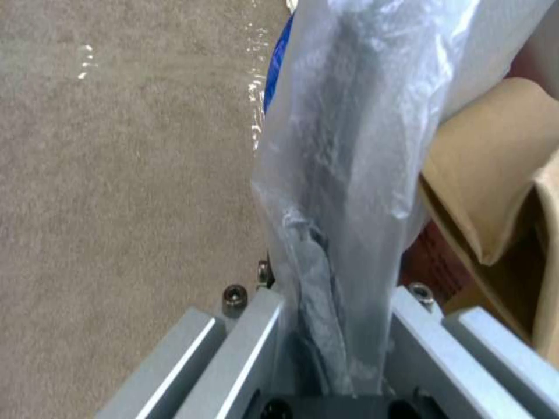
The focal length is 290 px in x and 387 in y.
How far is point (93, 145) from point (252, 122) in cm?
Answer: It's about 22.8 cm.
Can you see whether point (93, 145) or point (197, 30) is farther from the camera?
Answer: Point (197, 30), it's more distant.
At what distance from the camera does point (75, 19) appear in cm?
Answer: Estimated at 42.7 cm.
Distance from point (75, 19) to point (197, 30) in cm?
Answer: Estimated: 17.8 cm.
